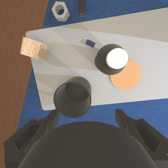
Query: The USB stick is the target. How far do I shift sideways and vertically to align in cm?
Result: 1.3 left; 22.0 up
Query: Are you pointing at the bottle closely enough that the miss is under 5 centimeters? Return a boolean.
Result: False
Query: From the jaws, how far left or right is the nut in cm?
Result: 7.7 left
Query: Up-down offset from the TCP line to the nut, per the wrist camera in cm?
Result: 22.1 up
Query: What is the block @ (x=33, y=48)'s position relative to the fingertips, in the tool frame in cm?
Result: 13.8 left; 10.8 up; 12.7 forward
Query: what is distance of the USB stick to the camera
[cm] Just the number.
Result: 24.4
